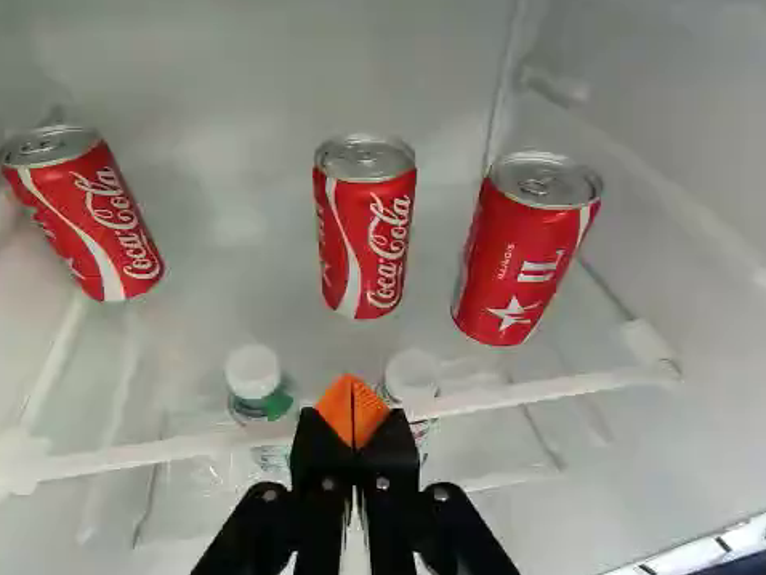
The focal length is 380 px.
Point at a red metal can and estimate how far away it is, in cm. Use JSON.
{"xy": [364, 175], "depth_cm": 19.8}
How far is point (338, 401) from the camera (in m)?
0.15
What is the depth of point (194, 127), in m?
0.33
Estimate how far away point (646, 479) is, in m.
0.27
